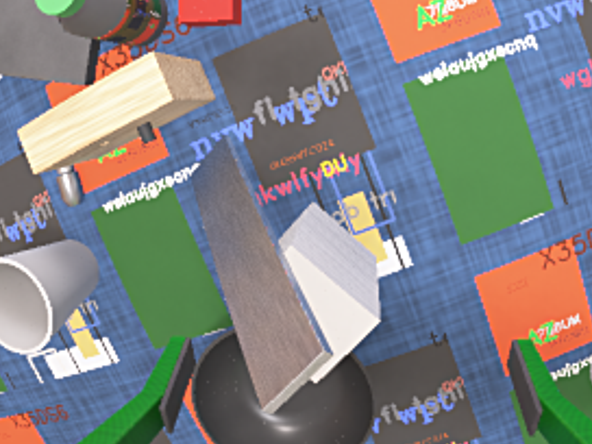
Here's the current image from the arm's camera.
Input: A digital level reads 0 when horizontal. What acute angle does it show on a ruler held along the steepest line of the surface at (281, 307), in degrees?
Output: 57°
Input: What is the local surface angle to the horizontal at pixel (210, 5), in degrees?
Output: 0°
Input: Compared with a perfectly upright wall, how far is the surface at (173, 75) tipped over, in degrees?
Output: 1°
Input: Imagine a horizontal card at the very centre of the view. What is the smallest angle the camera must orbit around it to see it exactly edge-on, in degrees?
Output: 75°
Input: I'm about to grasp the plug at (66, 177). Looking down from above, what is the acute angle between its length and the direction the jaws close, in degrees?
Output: 75°
